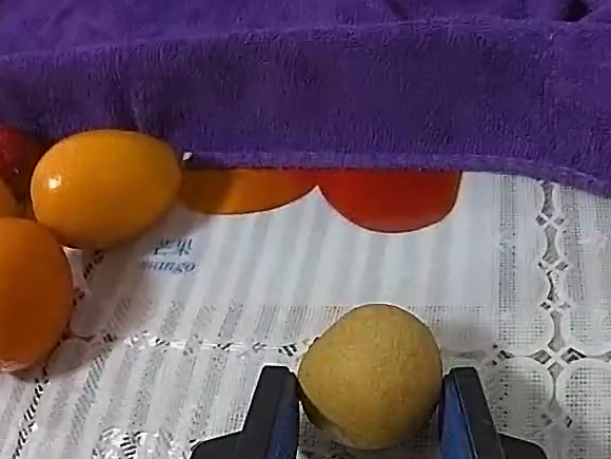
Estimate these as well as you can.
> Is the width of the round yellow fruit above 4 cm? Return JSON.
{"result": false}
